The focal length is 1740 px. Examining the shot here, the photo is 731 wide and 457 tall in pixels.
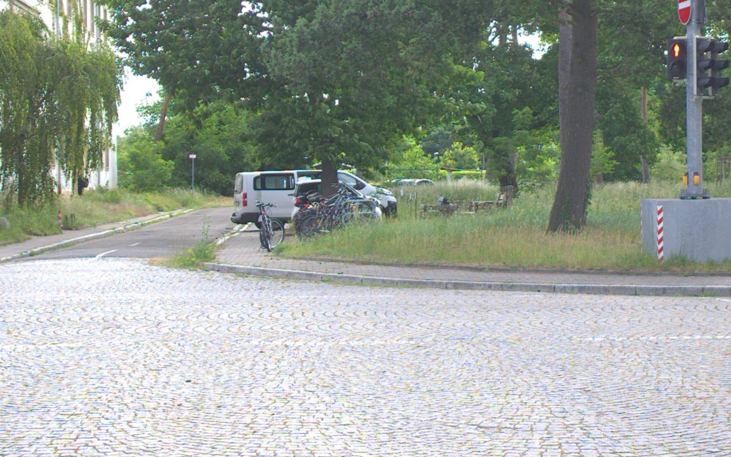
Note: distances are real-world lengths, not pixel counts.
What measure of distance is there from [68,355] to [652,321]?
20.5ft

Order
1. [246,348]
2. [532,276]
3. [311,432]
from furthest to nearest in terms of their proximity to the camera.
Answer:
[532,276] > [246,348] > [311,432]

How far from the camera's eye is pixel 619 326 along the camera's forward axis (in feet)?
57.2

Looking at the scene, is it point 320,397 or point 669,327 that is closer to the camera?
point 320,397

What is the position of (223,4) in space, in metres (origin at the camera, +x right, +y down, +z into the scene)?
(-3.69, -5.76, 45.18)

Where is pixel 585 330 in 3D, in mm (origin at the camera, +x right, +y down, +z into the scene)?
(2152, 996, 17046)

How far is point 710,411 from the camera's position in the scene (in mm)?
11403

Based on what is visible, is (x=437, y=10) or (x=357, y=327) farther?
(x=437, y=10)

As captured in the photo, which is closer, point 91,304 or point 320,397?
point 320,397

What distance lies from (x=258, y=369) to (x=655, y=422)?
4.03 m

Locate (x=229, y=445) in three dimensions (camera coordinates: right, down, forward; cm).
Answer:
(-76, 121, 980)

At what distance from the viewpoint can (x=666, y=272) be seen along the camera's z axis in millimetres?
25184

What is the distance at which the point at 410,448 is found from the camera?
9908mm

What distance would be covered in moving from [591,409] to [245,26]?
32494mm

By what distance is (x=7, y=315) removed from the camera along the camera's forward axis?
19506 mm

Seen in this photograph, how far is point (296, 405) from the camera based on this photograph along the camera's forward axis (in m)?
11.7

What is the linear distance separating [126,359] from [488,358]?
3.05 meters

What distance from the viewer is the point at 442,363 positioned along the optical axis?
47.3 ft

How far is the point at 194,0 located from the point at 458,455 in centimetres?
3692

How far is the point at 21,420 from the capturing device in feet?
36.5

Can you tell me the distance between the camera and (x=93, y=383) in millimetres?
13031

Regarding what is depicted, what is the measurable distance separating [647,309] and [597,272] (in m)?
6.58

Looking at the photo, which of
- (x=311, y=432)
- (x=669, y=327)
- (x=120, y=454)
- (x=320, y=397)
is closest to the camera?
(x=120, y=454)
